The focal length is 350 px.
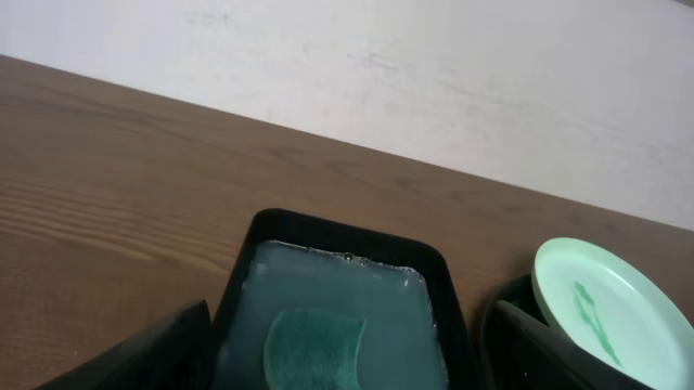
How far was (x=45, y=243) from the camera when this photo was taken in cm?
27.4

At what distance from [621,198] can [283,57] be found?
71.1cm

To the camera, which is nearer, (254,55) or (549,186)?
(254,55)

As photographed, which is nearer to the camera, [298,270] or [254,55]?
[298,270]

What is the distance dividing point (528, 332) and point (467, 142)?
584mm

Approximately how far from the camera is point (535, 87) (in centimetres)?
57.7

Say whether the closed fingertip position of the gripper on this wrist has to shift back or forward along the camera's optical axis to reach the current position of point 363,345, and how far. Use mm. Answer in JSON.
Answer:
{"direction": "forward", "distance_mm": 179}

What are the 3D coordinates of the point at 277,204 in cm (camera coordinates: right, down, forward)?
(-8.3, 1.0, 40.6)

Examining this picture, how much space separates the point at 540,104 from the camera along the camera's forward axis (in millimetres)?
593

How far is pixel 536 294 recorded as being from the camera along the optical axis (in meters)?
0.355

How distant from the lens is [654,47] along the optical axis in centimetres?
55.8

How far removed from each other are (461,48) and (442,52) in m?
0.029

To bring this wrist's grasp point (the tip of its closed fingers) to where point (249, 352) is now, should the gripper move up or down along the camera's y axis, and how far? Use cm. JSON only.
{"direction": "down", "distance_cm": 7.0}

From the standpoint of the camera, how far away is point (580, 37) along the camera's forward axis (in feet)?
1.781

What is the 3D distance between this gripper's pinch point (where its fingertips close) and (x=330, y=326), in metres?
0.175

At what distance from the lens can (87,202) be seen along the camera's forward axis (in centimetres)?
32.3

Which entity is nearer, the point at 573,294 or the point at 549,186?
the point at 573,294

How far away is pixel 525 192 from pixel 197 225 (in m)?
0.577

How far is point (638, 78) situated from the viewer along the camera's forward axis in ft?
1.906

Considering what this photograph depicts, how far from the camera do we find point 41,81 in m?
0.478

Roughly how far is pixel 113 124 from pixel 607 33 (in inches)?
28.67

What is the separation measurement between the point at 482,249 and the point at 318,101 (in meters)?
0.333

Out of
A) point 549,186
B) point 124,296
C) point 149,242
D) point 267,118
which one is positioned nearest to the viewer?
point 124,296

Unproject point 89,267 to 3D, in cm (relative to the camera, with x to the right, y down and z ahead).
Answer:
(-20.0, 5.5, 26.9)

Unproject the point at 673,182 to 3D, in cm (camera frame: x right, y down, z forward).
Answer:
(64.7, -2.6, 69.5)

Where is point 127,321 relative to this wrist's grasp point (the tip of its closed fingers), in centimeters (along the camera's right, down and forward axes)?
(-15.3, 5.4, 14.8)

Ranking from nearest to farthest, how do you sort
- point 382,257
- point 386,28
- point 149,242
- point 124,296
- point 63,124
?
point 124,296, point 149,242, point 382,257, point 63,124, point 386,28
